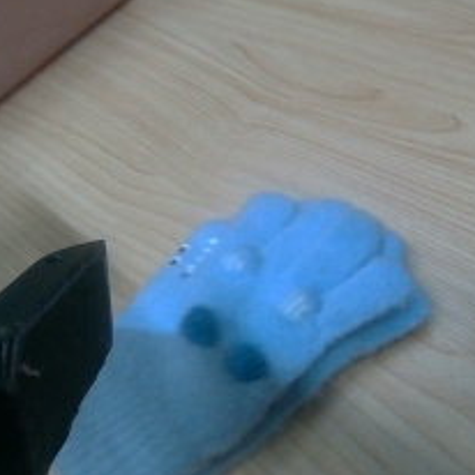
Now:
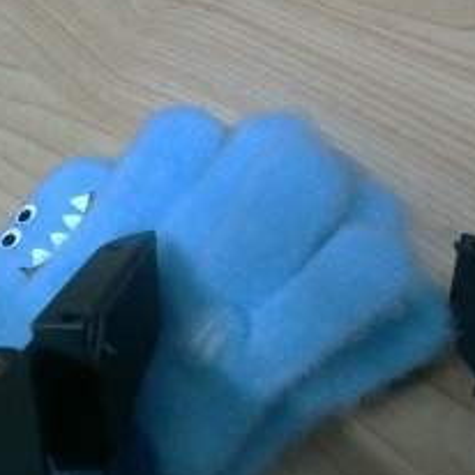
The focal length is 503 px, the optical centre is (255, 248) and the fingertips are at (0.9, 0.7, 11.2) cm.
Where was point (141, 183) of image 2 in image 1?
[245, 233]
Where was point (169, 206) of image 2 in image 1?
[261, 246]
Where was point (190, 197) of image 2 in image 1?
[274, 241]
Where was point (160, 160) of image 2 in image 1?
[255, 222]
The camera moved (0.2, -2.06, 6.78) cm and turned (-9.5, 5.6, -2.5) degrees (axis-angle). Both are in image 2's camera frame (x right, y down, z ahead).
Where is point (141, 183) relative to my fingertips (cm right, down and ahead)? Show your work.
Match in image 1: (245, 233)
Lens distortion: small
Without the rotation = (245, 233) rotated by (9.5, -5.6, 2.5) degrees = (197, 146)
Parallax in x = 197 − 141 = 56 px
Pixels from centre = 197 − 255 = -58 px
Depth = (focal length × move right − pixels from centre × move ahead) ÷ parallax = (503 × 0.2 − (-58) × 6.78) ÷ 56 = (100.6 − (-393.24)) ÷ 56 = 493.84 ÷ 56 = 8.8 cm
Right of the camera = (x − centre x) × depth ÷ focal length = (141 − 255) × 8.8 ÷ 503 = -2.0 cm
Down from the camera = (y − centre y) × depth ÷ focal length = (183 − 248) × 8.8 ÷ 503 = -1.1 cm
From the fingertips = (right, down, depth) − fingertips = (-2.0, -1.1, 8.8) − (0.9, 0.7, 11.2) = (-2.9, -1.8, -2.4) cm
Between the fingers? no
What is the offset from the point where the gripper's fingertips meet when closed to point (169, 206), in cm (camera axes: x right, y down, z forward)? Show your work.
Match in image 1: (261, 246)
Lens distortion: small
Without the rotation = (261, 246) rotated by (9.5, -5.6, 2.5) degrees = (213, 161)
Parallax in y = 161 − 206 = -45 px
Pixels from centre = 161 − 248 = -87 px
Depth = (focal length × move down − pixels from centre × move ahead) ÷ parallax = (503 × (-2.06) − (-87) × 6.78) ÷ (-45) = (-1036.18 − (-589.86)) ÷ (-45) = -446.32 ÷ (-45) = 9.9 cm
Right of the camera = (x − centre x) × depth ÷ focal length = (169 − 255) × 9.9 ÷ 503 = -1.7 cm
Down from the camera = (y − centre y) × depth ÷ focal length = (206 − 248) × 9.9 ÷ 503 = -0.8 cm
From the fingertips = (right, down, depth) − fingertips = (-1.7, -0.8, 9.9) − (0.9, 0.7, 11.2) = (-2.6, -1.5, -1.3) cm
Between the fingers? maybe
